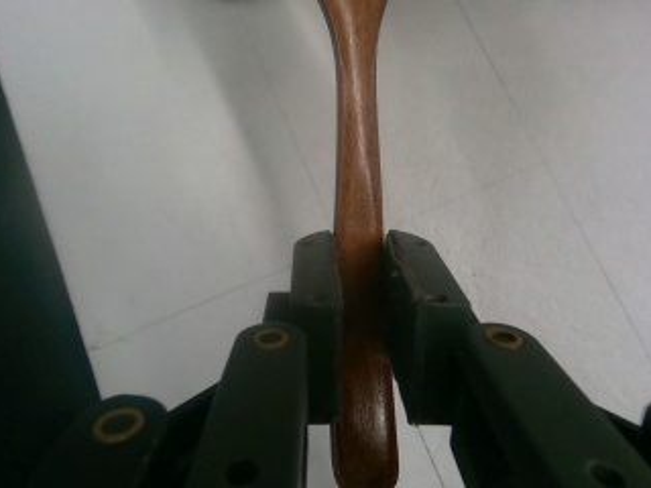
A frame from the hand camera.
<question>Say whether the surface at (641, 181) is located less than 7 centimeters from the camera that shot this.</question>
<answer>Nope.</answer>
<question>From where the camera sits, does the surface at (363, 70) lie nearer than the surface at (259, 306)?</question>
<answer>Yep.</answer>
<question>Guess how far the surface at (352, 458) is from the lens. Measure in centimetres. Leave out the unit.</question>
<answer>8.9</answer>
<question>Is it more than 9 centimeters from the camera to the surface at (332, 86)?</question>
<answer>Yep.</answer>
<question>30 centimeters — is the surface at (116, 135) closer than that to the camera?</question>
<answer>Yep.</answer>
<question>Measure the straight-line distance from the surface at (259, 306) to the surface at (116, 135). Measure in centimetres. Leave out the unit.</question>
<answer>9.5</answer>
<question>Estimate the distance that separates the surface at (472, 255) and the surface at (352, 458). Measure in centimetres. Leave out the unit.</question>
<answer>11.1</answer>
